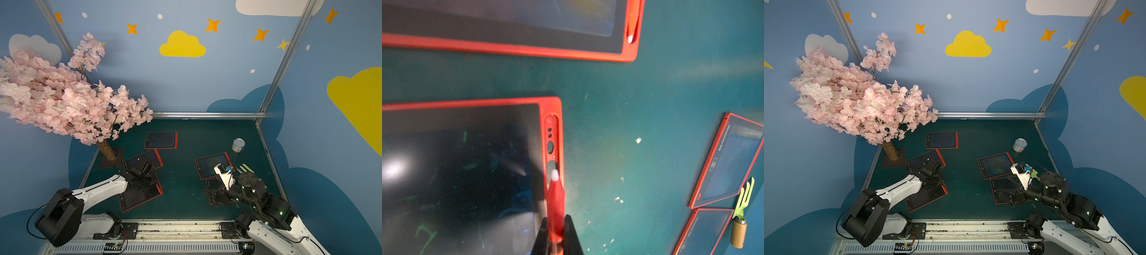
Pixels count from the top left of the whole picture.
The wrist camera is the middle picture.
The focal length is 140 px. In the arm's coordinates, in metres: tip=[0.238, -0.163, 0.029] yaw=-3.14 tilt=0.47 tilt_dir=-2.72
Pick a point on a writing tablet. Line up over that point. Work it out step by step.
Writing tablet: at (441, 122)
Going straight down, the gripper lands at: (548, 206)
Gap right in the image ~ -0.053 m
Gap up in the image ~ 0.062 m
Image right, in the arm's axes = (cos(yaw), sin(yaw)) = (cos(-3.14), sin(-3.14)) = (-1.000, -0.002)
Image up, in the arm's axes = (-sin(yaw), cos(yaw)) = (0.002, -1.000)
Move = gap right * image right + gap up * image up = -0.053 * (-1.000, -0.002) + 0.062 * (0.002, -1.000) = (0.053, -0.062) m
Goal = tip + move = (0.238, -0.163) + (0.053, -0.062) = (0.291, -0.225) m
Distance to move = sqrt(0.053**2 + (-0.062)**2) = 0.082 m
Already lined up (within 0.02 m)? 0.082 >= 0.02, so no
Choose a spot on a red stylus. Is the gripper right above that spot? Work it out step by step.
Red stylus: at (556, 198)
Going straight down, the gripper lands at: (548, 206)
Gap right in the image ~ -0.004 m
Gap up in the image ~ 0.021 m
Image right, in the arm's axes = (cos(yaw), sin(yaw)) = (cos(-3.14), sin(-3.14)) = (-1.000, -0.002)
Image up, in the arm's axes = (-sin(yaw), cos(yaw)) = (0.002, -1.000)
Move = gap right * image right + gap up * image up = -0.004 * (-1.000, -0.002) + 0.021 * (0.002, -1.000) = (0.004, -0.021) m
Goal = tip + move = (0.238, -0.163) + (0.004, -0.021) = (0.242, -0.184) m
Distance to move = sqrt(0.004**2 + (-0.021)**2) = 0.021 m
Lined up (within 0.02 m)? 0.021 >= 0.02, so no
